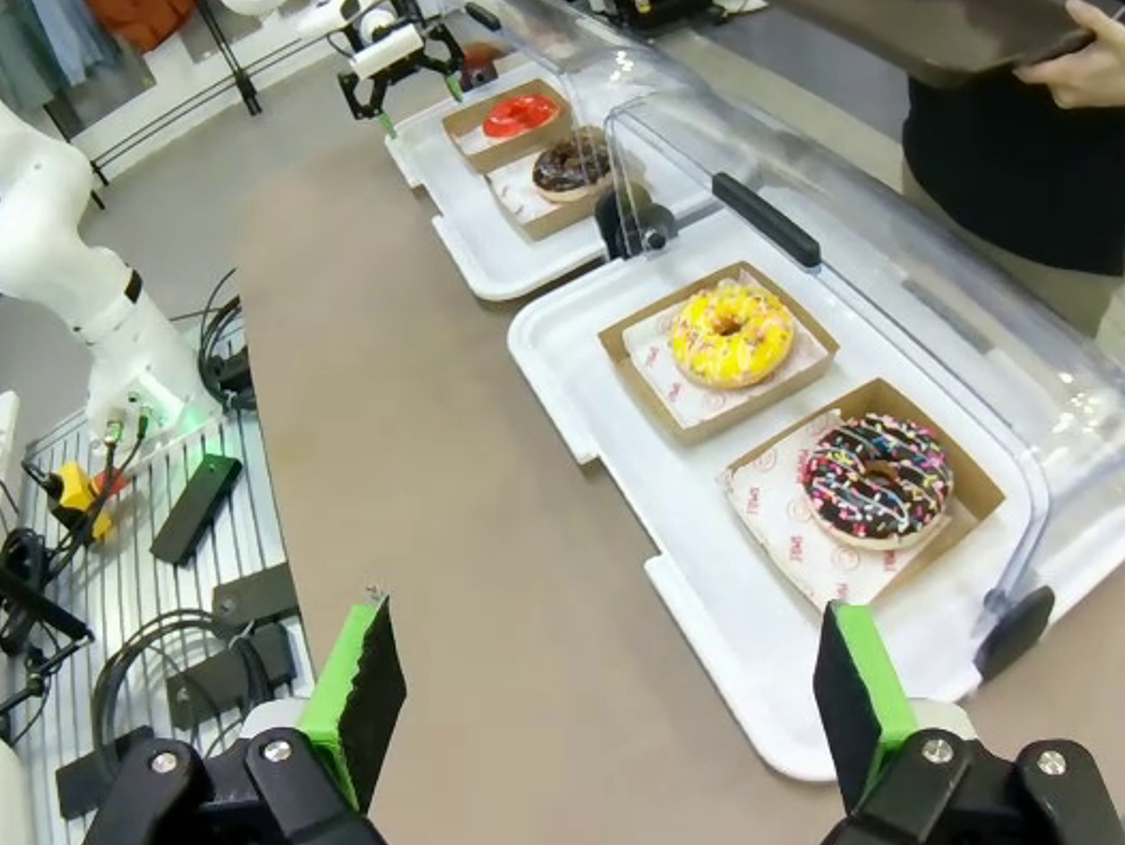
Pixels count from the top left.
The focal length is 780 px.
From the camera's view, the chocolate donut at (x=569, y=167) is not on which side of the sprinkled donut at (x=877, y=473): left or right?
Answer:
Right
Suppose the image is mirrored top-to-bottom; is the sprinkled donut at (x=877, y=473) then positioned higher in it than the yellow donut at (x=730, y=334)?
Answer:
Yes
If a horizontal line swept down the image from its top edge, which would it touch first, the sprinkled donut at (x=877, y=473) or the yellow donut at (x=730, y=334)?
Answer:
The yellow donut
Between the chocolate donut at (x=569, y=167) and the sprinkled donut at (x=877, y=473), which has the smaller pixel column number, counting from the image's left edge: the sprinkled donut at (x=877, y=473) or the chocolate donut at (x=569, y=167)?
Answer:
The chocolate donut
